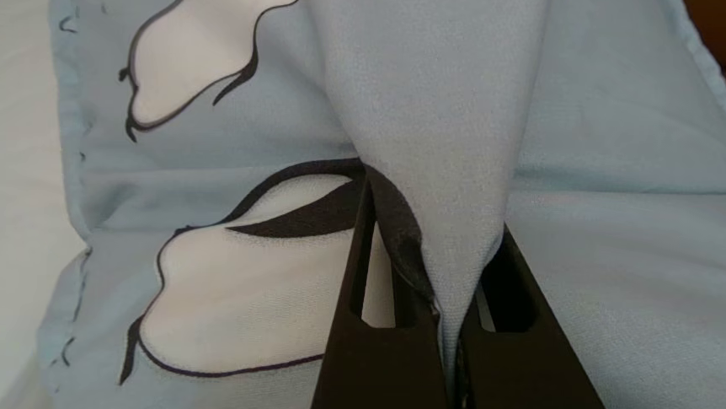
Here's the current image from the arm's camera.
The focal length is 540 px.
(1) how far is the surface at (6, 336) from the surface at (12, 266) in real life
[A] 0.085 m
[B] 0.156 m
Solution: A
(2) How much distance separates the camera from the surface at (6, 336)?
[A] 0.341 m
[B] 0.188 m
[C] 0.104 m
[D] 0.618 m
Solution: D
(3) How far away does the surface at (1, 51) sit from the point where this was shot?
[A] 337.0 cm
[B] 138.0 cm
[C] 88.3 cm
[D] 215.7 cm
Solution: C
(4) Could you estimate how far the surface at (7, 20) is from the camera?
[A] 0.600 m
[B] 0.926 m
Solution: B
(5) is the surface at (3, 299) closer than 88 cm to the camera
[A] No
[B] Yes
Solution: B
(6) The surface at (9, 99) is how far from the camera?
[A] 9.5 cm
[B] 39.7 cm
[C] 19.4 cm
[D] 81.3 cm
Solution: D
